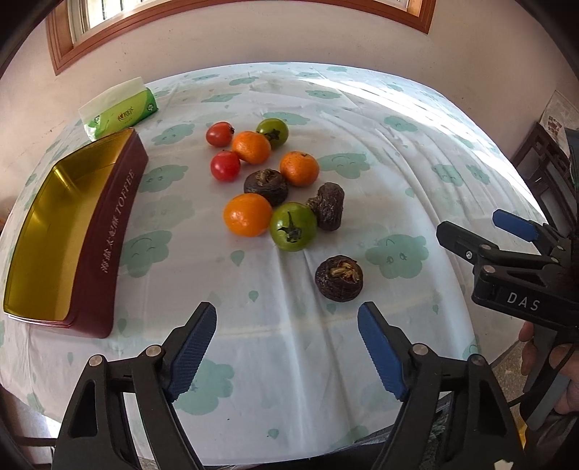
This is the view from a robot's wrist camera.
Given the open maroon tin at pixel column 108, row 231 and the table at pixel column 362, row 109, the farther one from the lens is the table.
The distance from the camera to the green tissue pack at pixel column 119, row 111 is 0.24 metres.
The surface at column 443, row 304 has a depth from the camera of 0.16 metres.
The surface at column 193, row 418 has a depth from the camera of 0.11 metres.
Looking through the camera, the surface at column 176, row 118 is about 0.29 metres away.
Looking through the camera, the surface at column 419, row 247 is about 0.19 metres away.
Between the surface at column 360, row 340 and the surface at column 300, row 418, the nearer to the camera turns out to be the surface at column 300, row 418.
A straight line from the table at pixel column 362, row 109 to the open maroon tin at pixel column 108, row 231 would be 0.40 metres long.
